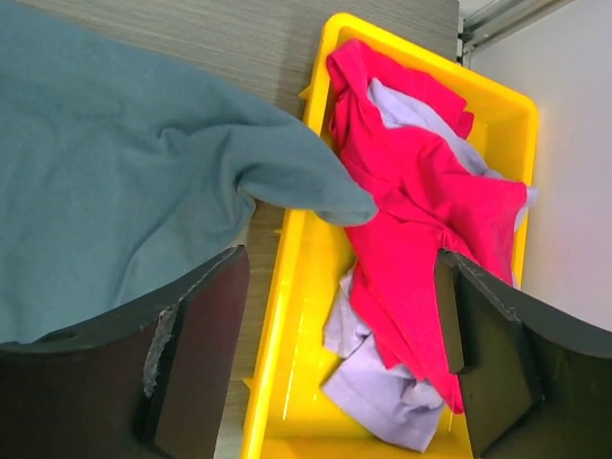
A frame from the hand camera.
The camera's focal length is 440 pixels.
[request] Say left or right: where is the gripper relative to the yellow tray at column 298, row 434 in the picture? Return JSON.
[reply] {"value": "right"}
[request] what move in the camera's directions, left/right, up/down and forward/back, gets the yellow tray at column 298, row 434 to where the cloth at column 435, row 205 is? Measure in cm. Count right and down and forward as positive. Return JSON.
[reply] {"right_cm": 11.6, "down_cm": -19.9, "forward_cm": -1.8}
